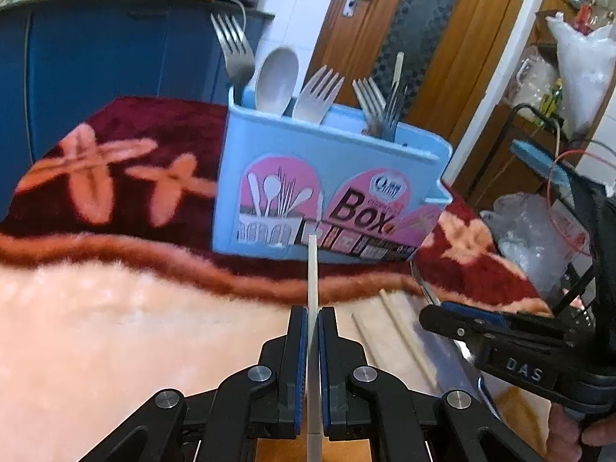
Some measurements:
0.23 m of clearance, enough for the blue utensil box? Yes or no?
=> Yes.
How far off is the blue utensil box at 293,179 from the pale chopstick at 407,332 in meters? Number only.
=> 0.132
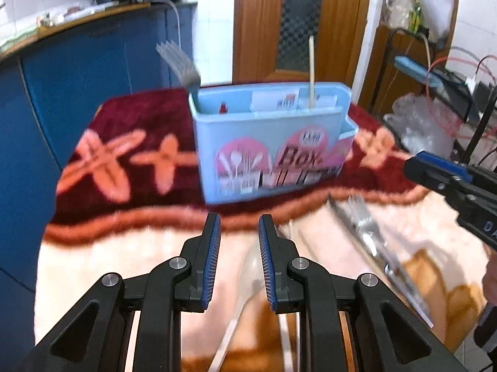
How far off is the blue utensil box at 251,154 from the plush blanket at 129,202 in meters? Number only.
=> 0.150
